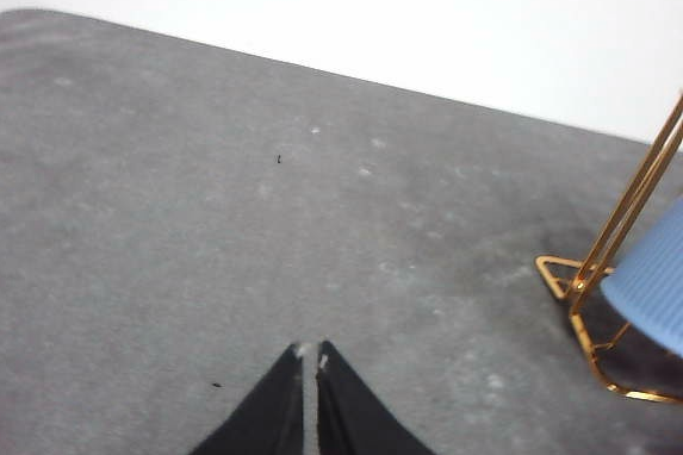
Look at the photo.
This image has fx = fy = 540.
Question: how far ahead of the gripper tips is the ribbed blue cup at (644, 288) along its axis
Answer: 6.0 inches

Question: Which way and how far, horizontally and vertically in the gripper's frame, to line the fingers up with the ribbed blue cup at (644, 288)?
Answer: 6.9 inches to the right, 2.3 inches down

